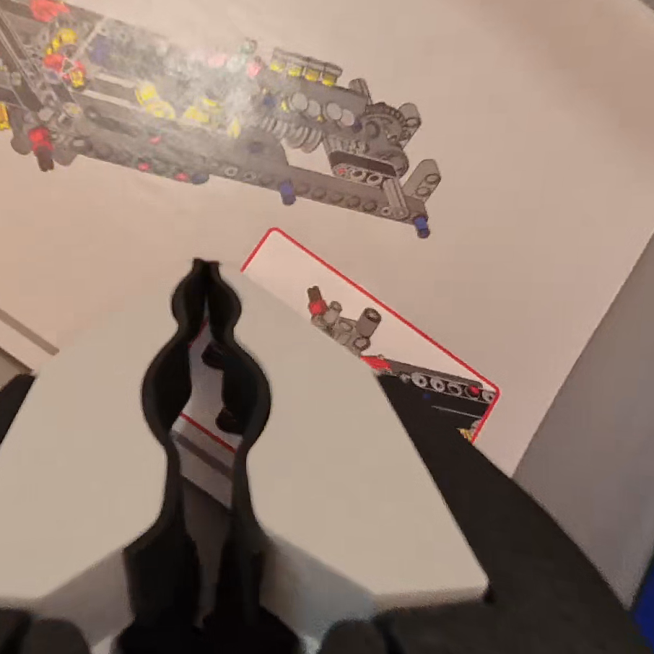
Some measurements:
Q1. Relative to the camera, is point [208, 208] farther off than point [634, 536]?
a. Yes
b. No
A1. b.

Q2. dist point [314, 131] to point [42, 373]?
a. 367 mm
b. 57 mm
c. 106 mm
d. 197 mm
A2. c.

Q3. Less than 100 mm from the camera: is that where point [314, 131] is?
a. No
b. Yes
A3. a.

Q4. Am I right that point [42, 373] is closer to the camera than point [588, 381], or not?
a. No
b. Yes
A4. b.

